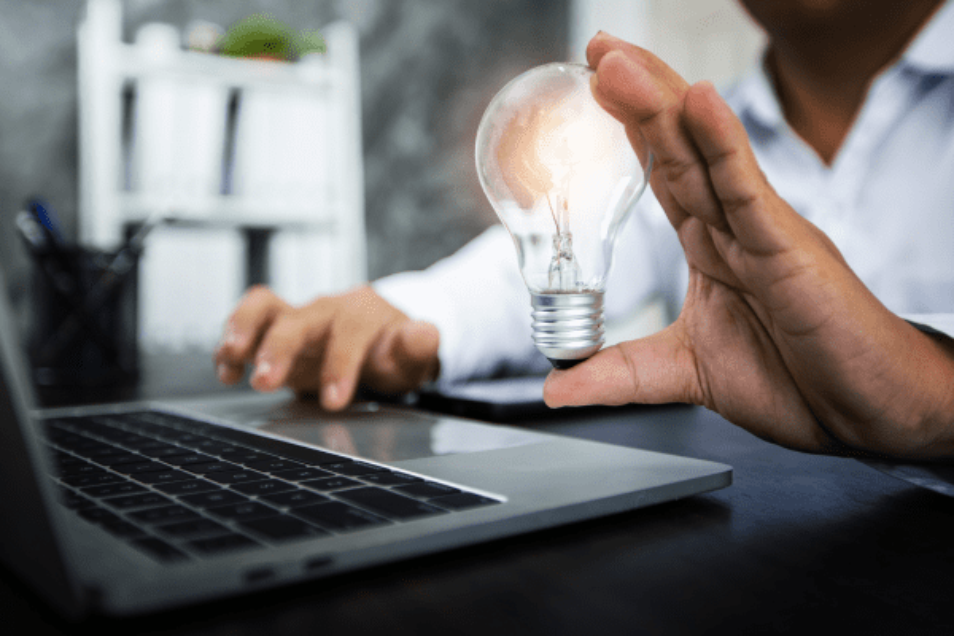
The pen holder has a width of 8.8 cm.
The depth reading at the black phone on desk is 67.5 cm.
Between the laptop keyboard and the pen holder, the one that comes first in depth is the laptop keyboard.
